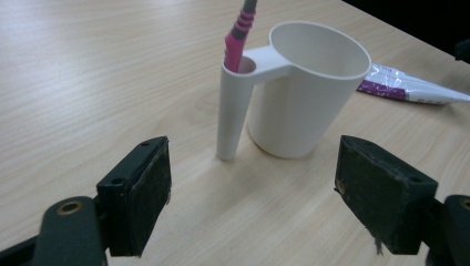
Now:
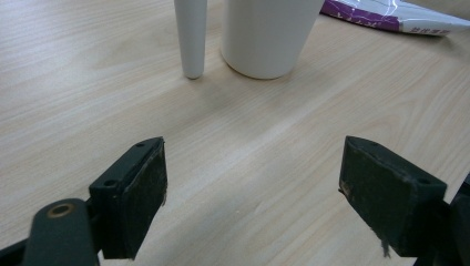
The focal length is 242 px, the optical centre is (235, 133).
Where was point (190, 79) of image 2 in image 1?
[222, 160]
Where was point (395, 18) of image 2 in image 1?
[401, 90]
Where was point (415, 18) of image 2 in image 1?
[419, 90]
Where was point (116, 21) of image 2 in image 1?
[152, 98]
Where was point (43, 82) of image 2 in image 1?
[92, 167]
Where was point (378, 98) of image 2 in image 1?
hidden
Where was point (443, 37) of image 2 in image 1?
[446, 105]
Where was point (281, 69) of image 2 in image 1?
[305, 149]
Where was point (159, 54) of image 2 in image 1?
[192, 133]
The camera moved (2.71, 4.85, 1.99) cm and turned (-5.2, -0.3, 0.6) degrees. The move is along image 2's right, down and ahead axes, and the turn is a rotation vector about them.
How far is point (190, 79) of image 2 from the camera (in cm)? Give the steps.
Same point in image 1: (222, 160)
Lens distortion: small
With the camera's turn undone = (222, 160) rotated by (5.2, 0.3, -0.6) degrees = (224, 138)
Shift in y = 138 - 79 = 59 px
Pixels from centre = 138 - 133 = 5 px
Depth = (focal length * move down - pixels from centre * move ahead) / shift = (242 * 4.85 - 5 * 1.99) / 59 = (1173.7 - 9.95) / 59 = 1163.75 / 59 = 19.7 cm
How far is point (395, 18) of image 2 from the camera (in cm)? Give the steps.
Same point in image 1: (401, 90)
Lens distortion: small
With the camera's turn undone = (401, 90) rotated by (5.2, 0.3, -0.6) degrees = (406, 65)
Shift in y = 65 - 18 = 47 px
Pixels from centre = 65 - 133 = -68 px
Depth = (focal length * move down - pixels from centre * move ahead) / shift = (242 * 4.85 - (-68) * 1.99) / 47 = (1173.7 - (-135.32)) / 47 = 1309.02 / 47 = 27.9 cm
